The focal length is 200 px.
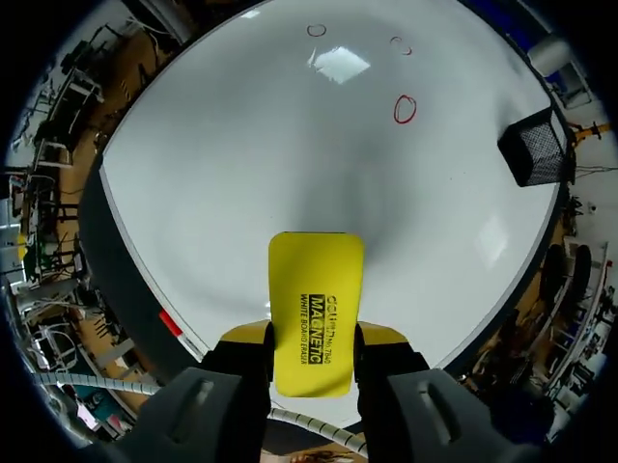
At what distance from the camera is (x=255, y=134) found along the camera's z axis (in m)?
0.17

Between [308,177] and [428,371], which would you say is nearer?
[428,371]

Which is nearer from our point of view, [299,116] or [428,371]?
[428,371]

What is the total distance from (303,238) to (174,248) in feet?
0.57

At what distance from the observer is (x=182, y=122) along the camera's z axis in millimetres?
175

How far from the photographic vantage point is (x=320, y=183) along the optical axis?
0.17 m

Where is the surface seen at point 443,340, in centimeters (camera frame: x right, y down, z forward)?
(15.2, 12.2, 18.1)

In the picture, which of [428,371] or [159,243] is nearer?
[428,371]

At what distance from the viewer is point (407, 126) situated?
0.544 ft

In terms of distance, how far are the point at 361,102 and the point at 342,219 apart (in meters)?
0.12

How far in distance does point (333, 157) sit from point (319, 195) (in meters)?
0.04

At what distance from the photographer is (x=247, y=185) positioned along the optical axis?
0.18 meters

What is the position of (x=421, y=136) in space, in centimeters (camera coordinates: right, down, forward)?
(10.8, -10.0, 16.6)

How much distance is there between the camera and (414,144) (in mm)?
167

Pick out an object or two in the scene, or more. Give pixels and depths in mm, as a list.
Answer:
- yellow eraser (316, 280): 94 mm

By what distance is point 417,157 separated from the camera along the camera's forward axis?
168 millimetres

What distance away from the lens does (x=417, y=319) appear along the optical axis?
0.591ft

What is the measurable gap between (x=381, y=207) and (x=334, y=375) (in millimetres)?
139
